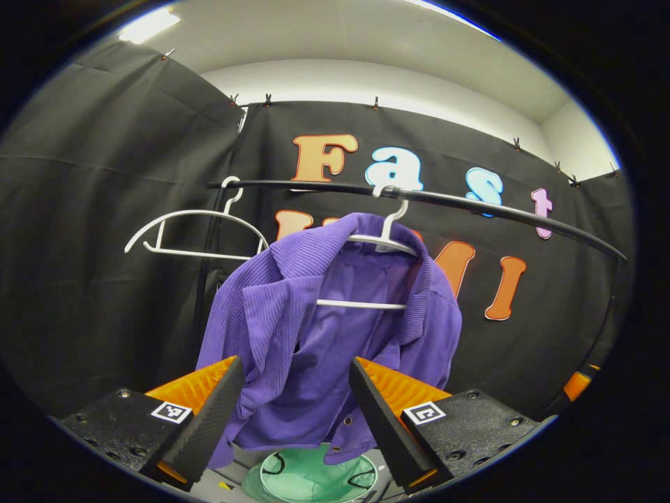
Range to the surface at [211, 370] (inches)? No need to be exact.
4 inches
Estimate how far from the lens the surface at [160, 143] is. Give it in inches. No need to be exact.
19 inches
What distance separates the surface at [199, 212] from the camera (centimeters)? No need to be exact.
34 centimeters
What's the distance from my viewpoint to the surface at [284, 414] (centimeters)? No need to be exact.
30 centimeters
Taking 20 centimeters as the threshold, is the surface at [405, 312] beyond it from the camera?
yes
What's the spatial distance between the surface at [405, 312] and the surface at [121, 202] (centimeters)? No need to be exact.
77 centimeters
